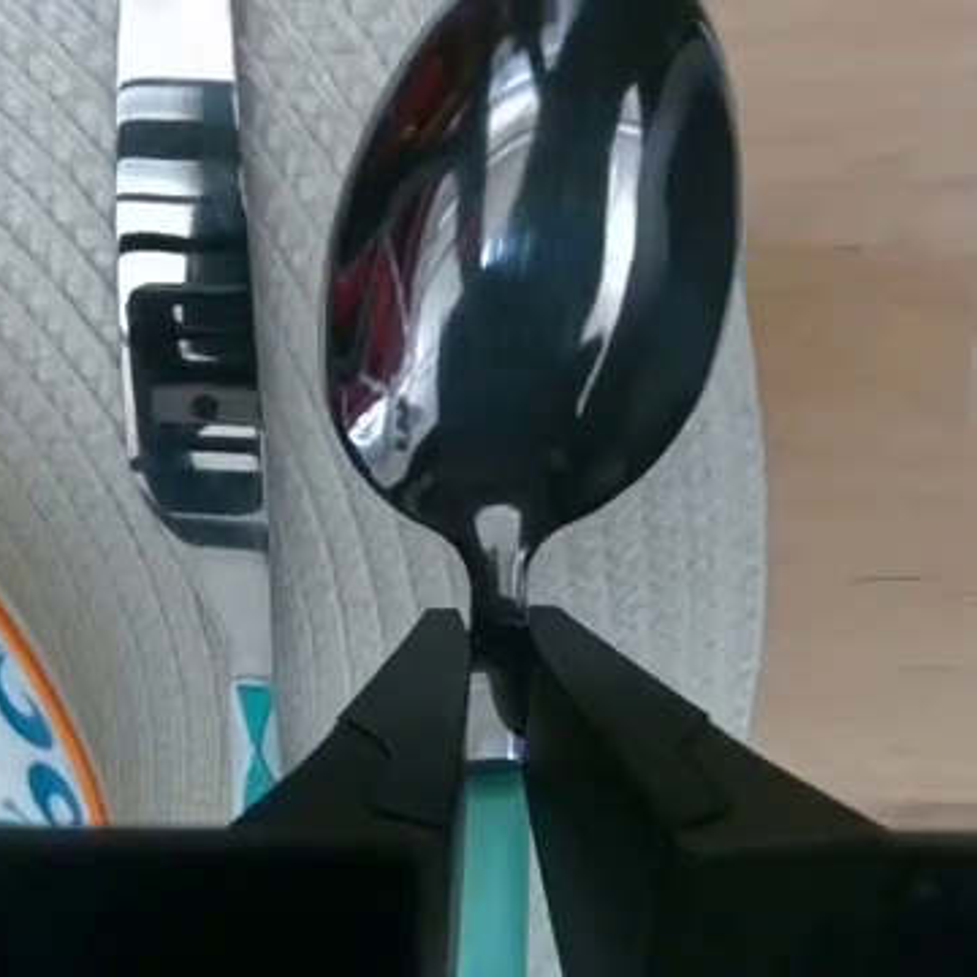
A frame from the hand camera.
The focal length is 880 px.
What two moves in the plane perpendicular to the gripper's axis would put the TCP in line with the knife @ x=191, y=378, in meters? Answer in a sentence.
The gripper should go 0.037 meters to the left and 0.031 meters up.
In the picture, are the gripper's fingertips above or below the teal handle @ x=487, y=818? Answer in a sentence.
The gripper's fingertips appear above the teal handle @ x=487, y=818 in the picture.
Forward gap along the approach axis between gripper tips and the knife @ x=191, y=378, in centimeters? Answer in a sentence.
Counting only the direction the gripper points, the knife @ x=191, y=378 is ahead of the jaw tips by 1.3 centimeters.
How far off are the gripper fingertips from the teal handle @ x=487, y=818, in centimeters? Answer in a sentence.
The straight-line distance between the gripper tips and the teal handle @ x=487, y=818 is 2.3 centimeters.
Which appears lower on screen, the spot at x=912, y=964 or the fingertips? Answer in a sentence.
In the photo, the spot at x=912, y=964 appears lower than the fingertips.
